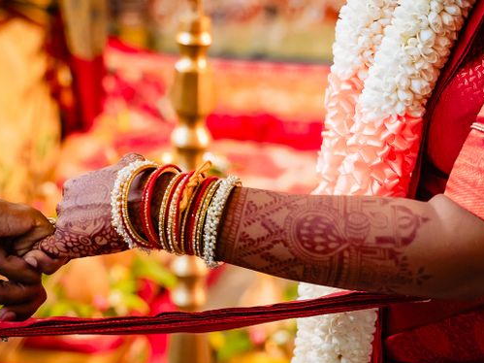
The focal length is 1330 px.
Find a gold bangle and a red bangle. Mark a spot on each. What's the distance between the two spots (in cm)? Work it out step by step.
Gold bangle: pixel (164, 215), depth ≈ 104.5 cm
Red bangle: pixel (148, 201), depth ≈ 105.1 cm
Offset across the image ≈ 1.7 cm
Depth offset = 105.1 - 104.5 = 0.6 cm
Distance = sqrt(offset across the image^2 + depth offset^2) = sqrt(1.7^2 + 0.6^2) = 1.8 cm
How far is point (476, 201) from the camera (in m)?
0.99
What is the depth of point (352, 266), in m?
1.01
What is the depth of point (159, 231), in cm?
105.1
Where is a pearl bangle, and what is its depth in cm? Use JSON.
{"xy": [216, 218], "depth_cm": 102.9}
